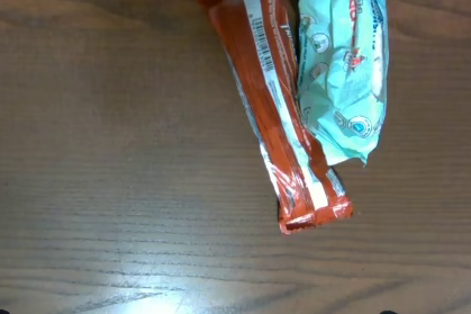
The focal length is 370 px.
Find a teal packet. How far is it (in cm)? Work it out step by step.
Position in the image: (343, 23)
Endpoints: (298, 82), (386, 82)
Apparent span = 386 - 298 = 88 px
Real span ~ 4.8 cm
Distance = focal length * real span / apparent span = 370 * 4.8 / 88 = 20.2 cm
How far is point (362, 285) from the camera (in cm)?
28.7
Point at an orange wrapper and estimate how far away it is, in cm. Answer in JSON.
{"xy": [251, 21], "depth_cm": 21.4}
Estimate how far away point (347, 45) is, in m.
0.21
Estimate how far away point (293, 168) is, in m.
0.24
